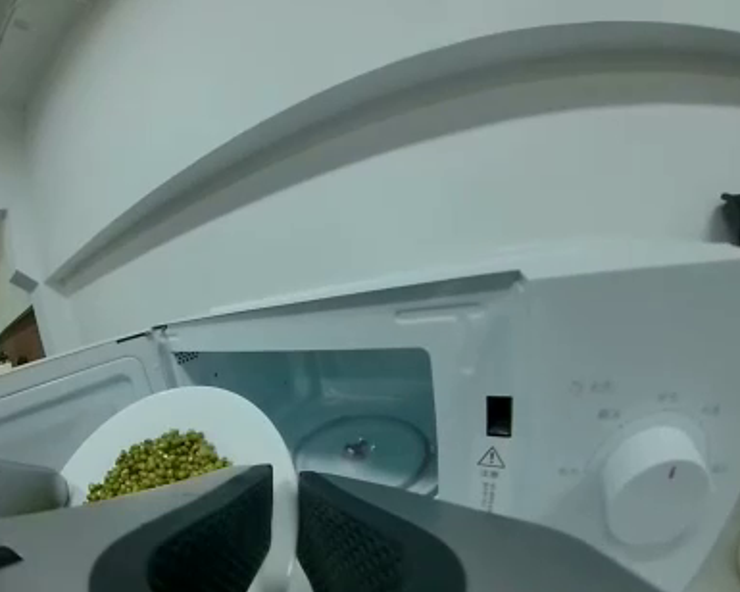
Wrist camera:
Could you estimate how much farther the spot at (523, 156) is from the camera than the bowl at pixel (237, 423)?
0.608 m more distance.
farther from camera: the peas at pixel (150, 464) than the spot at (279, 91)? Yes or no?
no
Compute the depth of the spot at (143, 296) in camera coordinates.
Around 1.173 m.
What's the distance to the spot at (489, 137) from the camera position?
It's about 0.741 m away.
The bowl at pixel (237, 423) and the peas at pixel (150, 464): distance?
About 0.053 m, straight-line.
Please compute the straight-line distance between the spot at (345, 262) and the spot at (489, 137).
approx 0.531 m
